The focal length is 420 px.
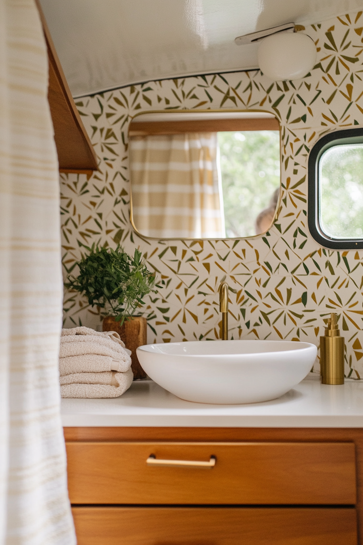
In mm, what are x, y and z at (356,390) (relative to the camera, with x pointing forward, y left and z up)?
(1214, -511, -345)

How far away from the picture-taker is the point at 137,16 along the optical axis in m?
1.23

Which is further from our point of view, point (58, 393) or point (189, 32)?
point (189, 32)

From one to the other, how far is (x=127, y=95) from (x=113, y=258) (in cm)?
65

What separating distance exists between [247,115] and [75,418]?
116 cm

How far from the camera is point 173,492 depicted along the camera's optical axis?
3.00 ft

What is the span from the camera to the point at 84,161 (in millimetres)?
1456

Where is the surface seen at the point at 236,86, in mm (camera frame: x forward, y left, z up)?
(1529, -202, 686)

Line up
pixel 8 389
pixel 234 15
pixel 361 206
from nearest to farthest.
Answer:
pixel 8 389, pixel 234 15, pixel 361 206

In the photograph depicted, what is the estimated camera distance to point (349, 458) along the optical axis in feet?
3.00

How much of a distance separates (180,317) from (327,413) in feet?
2.23

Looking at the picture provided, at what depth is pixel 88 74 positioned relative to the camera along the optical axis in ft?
4.83

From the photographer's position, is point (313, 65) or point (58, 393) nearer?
point (58, 393)

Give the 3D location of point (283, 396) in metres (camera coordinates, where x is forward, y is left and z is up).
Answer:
(1.12, -0.27, -0.33)

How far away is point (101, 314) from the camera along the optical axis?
152 cm

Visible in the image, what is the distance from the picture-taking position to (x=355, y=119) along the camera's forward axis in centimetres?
147

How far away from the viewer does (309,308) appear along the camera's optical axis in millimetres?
1459

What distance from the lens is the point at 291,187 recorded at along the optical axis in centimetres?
149

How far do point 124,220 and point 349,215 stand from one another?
2.69ft

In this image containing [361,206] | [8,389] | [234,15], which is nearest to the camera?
[8,389]

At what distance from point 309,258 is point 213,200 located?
397 millimetres

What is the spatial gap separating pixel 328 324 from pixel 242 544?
674mm
